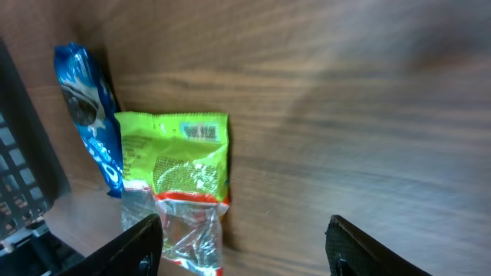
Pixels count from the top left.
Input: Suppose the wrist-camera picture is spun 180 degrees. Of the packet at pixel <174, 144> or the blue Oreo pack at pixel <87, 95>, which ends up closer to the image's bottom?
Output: The blue Oreo pack
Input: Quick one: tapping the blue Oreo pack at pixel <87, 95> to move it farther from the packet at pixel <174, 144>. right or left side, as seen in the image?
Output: Right
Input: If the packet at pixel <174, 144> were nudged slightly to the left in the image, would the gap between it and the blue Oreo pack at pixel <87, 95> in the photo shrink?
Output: Yes
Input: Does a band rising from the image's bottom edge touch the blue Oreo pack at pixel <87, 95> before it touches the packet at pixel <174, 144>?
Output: No
